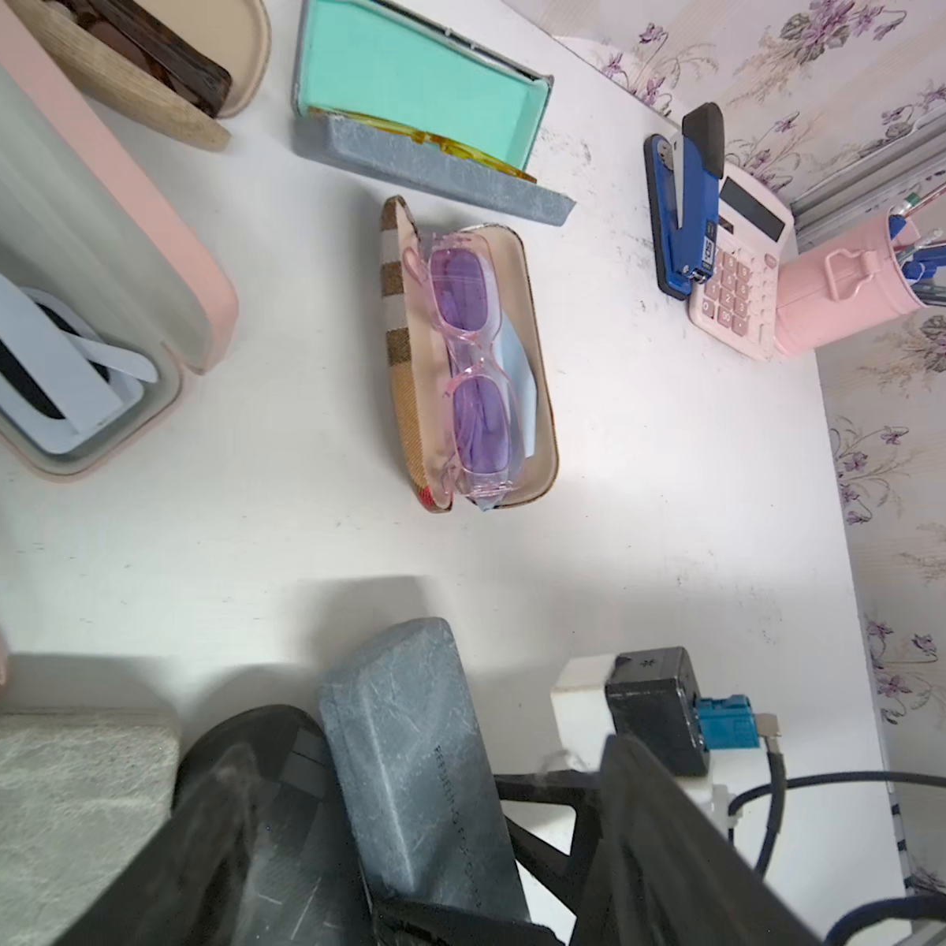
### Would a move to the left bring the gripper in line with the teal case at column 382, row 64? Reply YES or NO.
YES

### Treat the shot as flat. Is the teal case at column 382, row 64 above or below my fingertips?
above

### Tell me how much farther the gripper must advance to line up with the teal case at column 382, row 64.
12.5 inches

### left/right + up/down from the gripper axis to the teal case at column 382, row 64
left 1.3 inches, up 5.7 inches

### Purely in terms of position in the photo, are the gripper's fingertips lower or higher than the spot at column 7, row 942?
higher

